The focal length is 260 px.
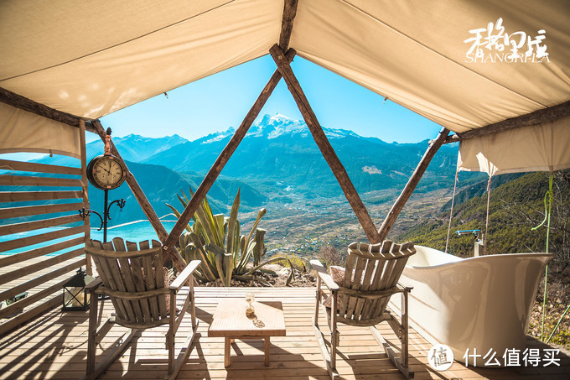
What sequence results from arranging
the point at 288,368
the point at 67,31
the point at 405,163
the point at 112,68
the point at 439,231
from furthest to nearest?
the point at 405,163, the point at 439,231, the point at 112,68, the point at 288,368, the point at 67,31

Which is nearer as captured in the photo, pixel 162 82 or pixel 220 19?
pixel 220 19

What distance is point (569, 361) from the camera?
2.01m

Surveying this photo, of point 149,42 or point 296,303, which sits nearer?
point 149,42

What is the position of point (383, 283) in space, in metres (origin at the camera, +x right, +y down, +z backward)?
(0.71, 0.67, -1.85)

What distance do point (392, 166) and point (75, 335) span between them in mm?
59048

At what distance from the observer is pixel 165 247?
10.7 ft

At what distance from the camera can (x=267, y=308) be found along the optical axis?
2.07 metres

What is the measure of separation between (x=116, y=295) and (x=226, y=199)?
4387 cm

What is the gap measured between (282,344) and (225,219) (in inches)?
97.8

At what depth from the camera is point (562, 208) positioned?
4527mm

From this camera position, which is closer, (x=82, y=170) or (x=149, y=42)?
(x=149, y=42)

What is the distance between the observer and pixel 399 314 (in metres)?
2.73

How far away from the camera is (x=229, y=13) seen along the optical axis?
206 cm

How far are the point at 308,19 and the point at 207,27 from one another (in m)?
0.95

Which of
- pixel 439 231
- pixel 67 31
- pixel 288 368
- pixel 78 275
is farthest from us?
pixel 439 231

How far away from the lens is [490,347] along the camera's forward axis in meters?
1.88

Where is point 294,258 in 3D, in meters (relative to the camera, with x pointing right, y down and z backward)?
(0.21, 1.49, -5.56)

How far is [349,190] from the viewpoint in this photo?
3.09 metres

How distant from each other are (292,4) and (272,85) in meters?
1.27

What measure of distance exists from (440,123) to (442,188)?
3003 cm

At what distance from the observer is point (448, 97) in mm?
2518

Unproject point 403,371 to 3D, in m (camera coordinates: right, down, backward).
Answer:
(0.84, 1.29, -1.83)
